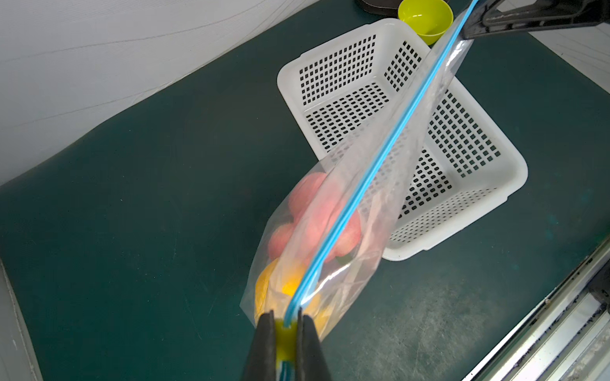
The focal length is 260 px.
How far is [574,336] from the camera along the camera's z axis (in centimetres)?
42.8

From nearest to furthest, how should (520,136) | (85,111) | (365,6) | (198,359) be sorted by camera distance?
(198,359) < (85,111) < (520,136) < (365,6)

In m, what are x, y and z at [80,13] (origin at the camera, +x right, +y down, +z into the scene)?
(-0.326, -0.240, 0.356)

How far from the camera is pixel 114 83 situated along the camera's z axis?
46.5 cm

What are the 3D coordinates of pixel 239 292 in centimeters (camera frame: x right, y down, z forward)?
(-11.1, 15.8, 43.4)

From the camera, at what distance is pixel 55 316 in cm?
41.3

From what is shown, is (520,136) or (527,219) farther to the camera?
(520,136)

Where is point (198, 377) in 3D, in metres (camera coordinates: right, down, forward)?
(-0.164, 0.268, 0.398)

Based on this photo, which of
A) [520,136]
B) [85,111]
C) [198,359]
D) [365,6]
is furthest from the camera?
[365,6]

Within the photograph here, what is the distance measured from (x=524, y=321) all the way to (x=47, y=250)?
0.80 metres

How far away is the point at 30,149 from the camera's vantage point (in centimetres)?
45.3

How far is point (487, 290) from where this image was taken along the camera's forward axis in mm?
443

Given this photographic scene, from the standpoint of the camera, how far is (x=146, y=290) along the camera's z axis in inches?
16.93

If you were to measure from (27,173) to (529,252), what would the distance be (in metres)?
0.93

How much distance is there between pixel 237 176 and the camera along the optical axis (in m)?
0.49

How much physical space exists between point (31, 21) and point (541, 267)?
83.6 cm

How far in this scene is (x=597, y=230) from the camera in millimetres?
478

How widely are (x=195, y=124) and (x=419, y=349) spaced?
0.54m

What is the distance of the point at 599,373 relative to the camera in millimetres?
413

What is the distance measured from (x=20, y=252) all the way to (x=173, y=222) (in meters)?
0.27

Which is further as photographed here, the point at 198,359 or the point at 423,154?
the point at 423,154

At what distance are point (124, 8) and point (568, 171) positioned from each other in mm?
811

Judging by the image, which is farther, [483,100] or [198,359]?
[483,100]
